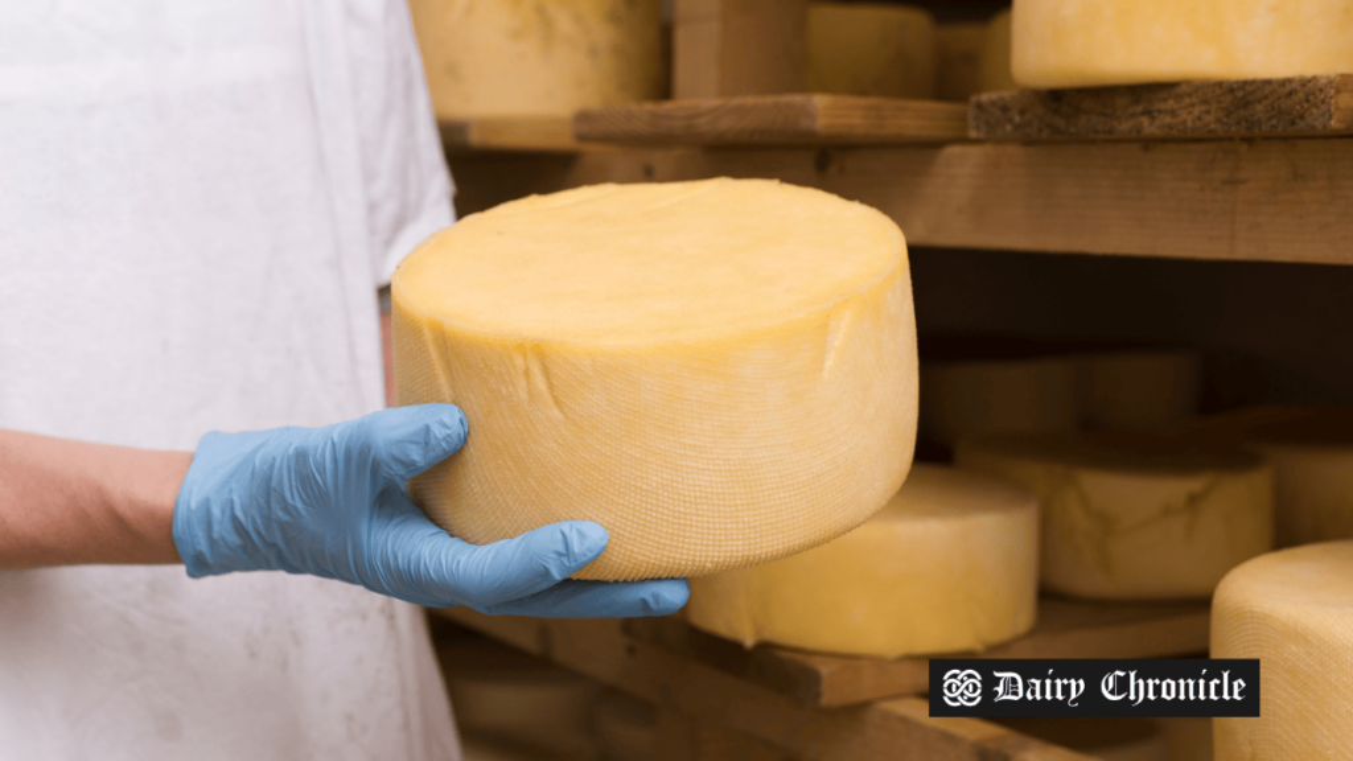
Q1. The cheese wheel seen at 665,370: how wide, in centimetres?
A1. about 20.5 centimetres

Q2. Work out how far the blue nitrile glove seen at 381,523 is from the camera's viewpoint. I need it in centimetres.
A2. about 75.9 centimetres

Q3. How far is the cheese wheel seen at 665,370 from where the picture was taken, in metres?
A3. about 0.664 metres

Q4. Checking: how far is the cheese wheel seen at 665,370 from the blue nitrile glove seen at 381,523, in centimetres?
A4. about 17.0 centimetres

